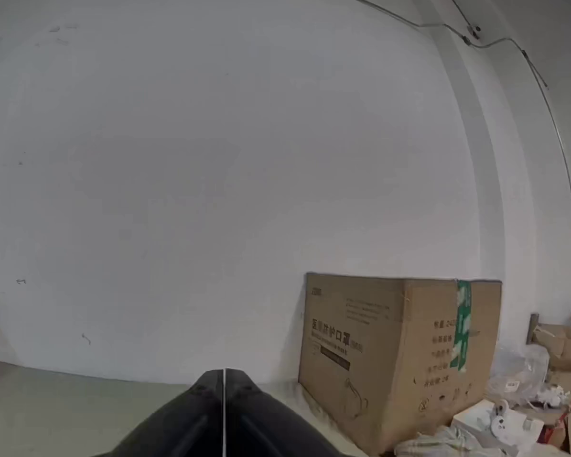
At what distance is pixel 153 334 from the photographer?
925 mm

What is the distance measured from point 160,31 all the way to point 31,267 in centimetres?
135.9

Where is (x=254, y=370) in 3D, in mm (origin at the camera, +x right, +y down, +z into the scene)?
(-113, 603, 1046)

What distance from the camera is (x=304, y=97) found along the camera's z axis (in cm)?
130.7

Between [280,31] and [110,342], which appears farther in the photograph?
[280,31]

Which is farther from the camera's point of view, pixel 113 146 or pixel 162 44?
pixel 162 44

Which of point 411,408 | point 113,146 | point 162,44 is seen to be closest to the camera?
point 411,408

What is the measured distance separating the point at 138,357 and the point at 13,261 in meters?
0.715

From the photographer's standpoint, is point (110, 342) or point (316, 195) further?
point (316, 195)

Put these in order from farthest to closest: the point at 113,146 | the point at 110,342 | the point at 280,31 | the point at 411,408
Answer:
1. the point at 280,31
2. the point at 113,146
3. the point at 110,342
4. the point at 411,408

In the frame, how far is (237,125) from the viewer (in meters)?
1.174

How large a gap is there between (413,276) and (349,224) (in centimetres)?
46.5

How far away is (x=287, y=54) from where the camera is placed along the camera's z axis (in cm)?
132.8

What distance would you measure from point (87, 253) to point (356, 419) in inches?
44.99

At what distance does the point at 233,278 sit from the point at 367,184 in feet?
2.623

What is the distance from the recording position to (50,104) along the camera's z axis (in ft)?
2.895

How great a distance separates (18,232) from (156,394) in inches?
36.15

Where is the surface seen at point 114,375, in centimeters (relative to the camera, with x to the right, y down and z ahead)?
(-67.4, 59.5, 83.4)

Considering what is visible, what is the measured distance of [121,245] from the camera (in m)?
0.934

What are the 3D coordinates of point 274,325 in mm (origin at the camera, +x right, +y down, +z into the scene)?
(-38, 408, 1105)

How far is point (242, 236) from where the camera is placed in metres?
1.110

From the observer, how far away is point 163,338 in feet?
3.074

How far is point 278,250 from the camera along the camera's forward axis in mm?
1154
